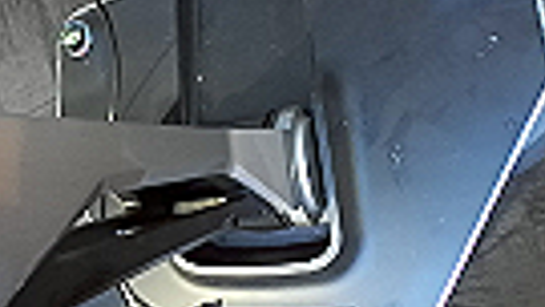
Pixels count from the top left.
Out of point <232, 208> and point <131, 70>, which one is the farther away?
point <131, 70>
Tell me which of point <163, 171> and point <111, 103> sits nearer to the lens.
point <163, 171>
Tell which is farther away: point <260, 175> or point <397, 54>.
point <397, 54>
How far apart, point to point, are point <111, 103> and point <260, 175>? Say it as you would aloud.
fourteen inches
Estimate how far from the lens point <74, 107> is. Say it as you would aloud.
twenty-two inches
